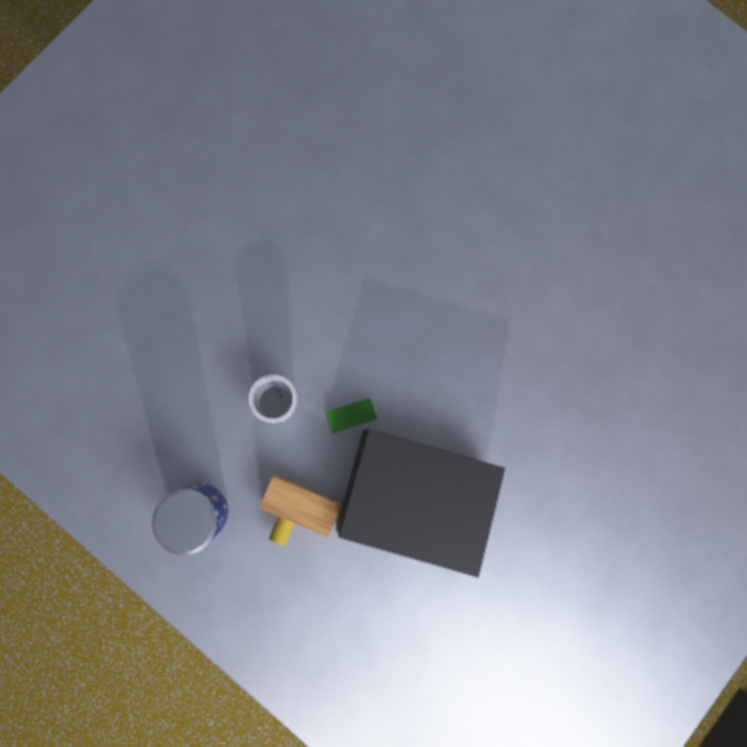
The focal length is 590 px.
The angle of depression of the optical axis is 81°.
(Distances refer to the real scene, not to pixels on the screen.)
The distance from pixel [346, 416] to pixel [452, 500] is 175 millimeters.
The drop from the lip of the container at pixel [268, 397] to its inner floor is 68 millimeters.
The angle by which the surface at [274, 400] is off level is 0°.
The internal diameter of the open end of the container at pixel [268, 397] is 50 millimeters.
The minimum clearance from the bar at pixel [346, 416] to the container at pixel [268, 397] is 41 millimeters.
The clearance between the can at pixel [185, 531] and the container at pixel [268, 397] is 108 millimeters.
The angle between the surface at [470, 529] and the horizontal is 0°.
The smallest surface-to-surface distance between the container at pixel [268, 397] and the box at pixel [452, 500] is 95 millimeters.
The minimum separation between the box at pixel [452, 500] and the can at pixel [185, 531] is 143 millimeters.
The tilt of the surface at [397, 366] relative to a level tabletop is 0°.
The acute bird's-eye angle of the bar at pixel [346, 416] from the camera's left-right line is 19°.
